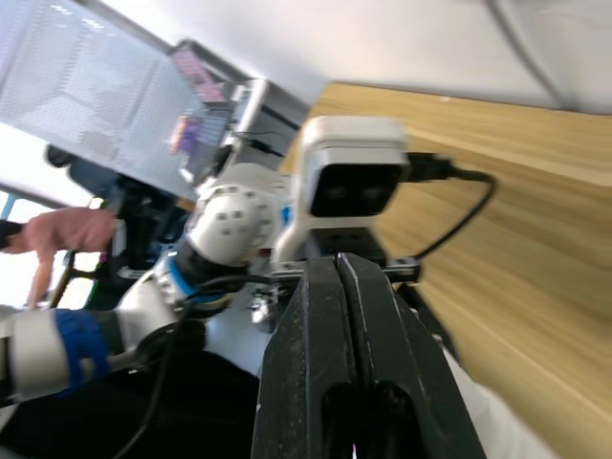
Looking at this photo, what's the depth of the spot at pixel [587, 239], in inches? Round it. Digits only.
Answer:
11
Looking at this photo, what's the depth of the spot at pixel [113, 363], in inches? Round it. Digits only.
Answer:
11
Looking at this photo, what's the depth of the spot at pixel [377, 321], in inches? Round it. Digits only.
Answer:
3
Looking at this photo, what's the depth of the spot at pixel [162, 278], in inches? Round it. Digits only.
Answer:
13
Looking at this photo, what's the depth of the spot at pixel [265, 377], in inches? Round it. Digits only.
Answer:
3
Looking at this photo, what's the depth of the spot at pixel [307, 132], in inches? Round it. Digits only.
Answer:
7
